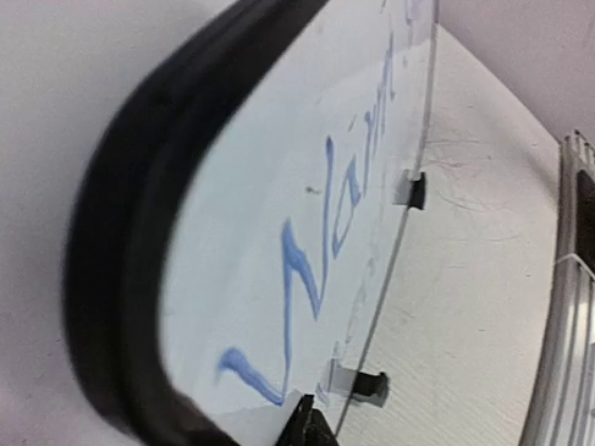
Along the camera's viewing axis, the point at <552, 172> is 52 cm out.
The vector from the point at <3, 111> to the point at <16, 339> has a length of 15 cm.
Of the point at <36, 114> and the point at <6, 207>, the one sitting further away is the point at <36, 114>.
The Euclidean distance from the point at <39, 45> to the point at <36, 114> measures 7 cm.
